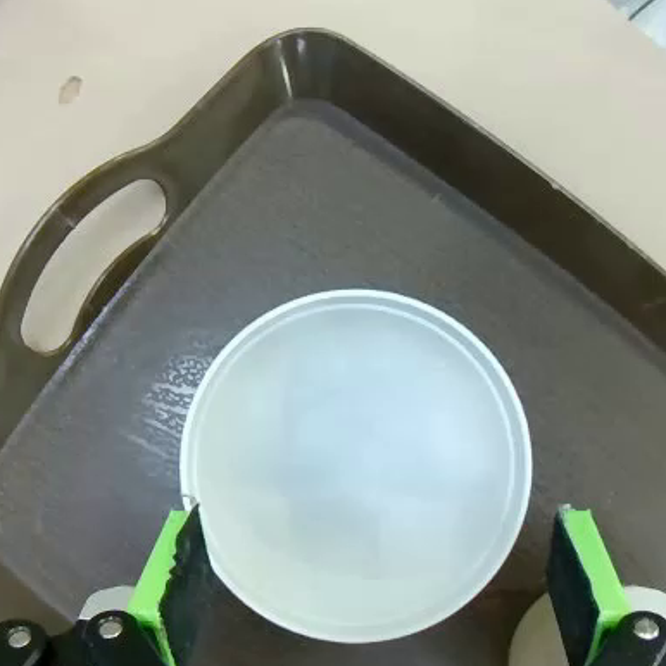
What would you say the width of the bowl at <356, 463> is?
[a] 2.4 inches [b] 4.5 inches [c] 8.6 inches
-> [b]
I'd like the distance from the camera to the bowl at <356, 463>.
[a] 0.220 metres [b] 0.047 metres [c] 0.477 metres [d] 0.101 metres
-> [a]
